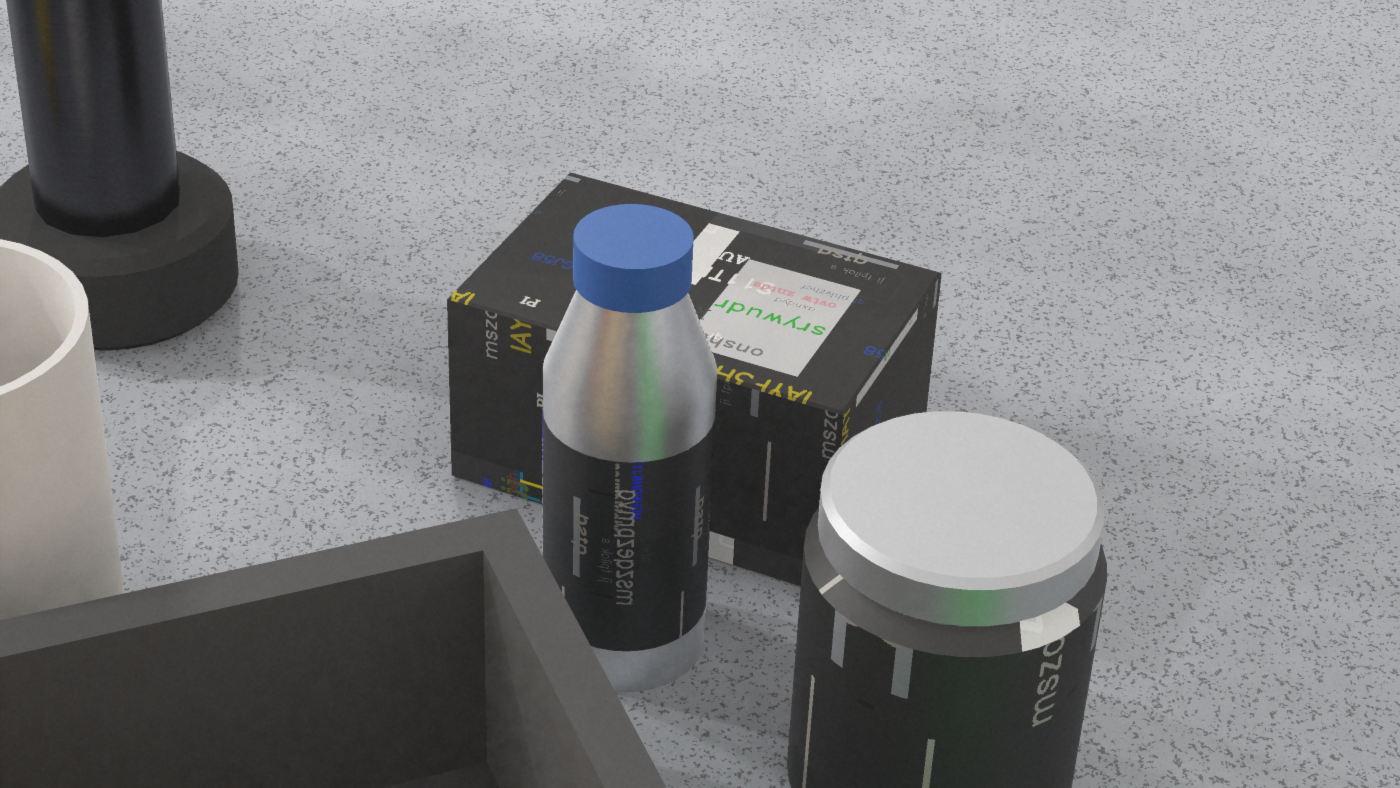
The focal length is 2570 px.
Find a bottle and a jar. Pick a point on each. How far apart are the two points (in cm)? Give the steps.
Bottle: pixel (631, 447), depth ≈ 65.0 cm
Jar: pixel (947, 609), depth ≈ 59.4 cm
Difference across the image ≈ 8.3 cm
Depth difference = 65.0 − 59.4 = 5.6 cm
Total distance = √(difference across the image² + depth difference²) = √(8.3² + 5.6²) = 10.0 cm
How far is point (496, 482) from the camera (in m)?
0.767
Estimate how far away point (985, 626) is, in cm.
59.9
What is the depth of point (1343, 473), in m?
0.791
